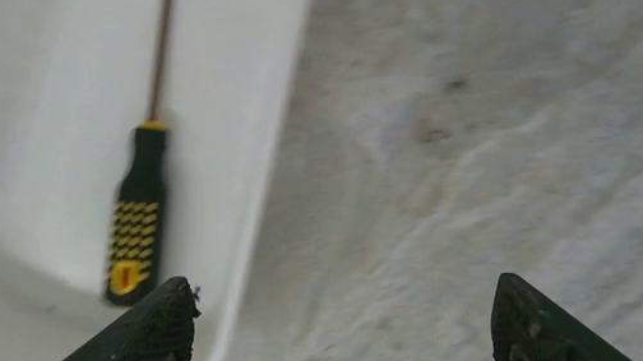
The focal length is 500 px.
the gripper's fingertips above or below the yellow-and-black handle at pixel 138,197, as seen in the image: Below.
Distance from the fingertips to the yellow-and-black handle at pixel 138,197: 18.3 cm.
